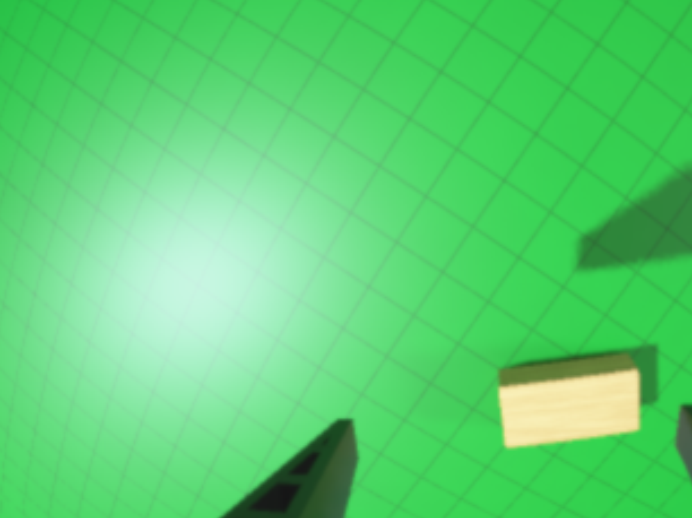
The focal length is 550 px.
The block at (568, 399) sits 206 mm from the camera.
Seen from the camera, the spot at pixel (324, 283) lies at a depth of 241 mm.
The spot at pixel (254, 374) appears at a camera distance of 259 mm.
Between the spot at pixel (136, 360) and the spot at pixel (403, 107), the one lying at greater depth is the spot at pixel (136, 360).
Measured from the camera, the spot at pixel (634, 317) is 211 mm away.
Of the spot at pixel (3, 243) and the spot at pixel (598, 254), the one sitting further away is the spot at pixel (3, 243).
